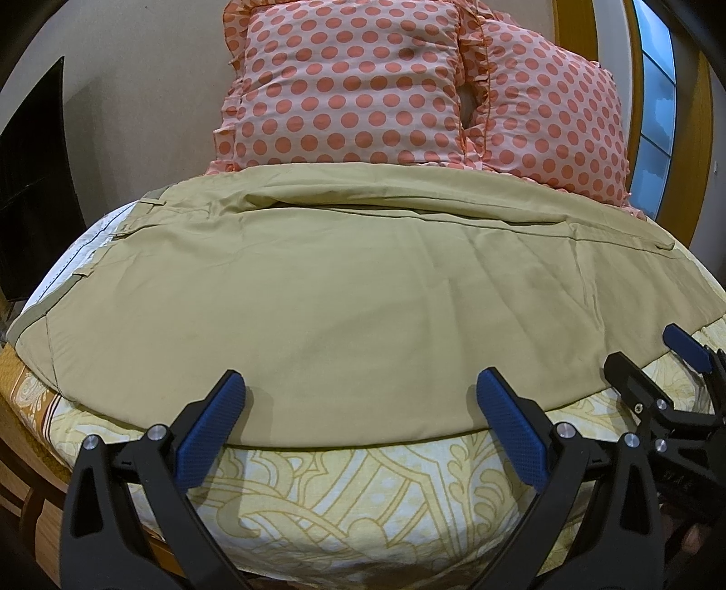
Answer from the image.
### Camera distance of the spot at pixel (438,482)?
roughly 8.3 cm

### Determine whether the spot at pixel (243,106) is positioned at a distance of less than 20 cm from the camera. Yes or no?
no

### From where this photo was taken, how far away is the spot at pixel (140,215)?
roughly 29.5 cm

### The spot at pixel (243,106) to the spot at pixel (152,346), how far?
roughly 46.1 cm

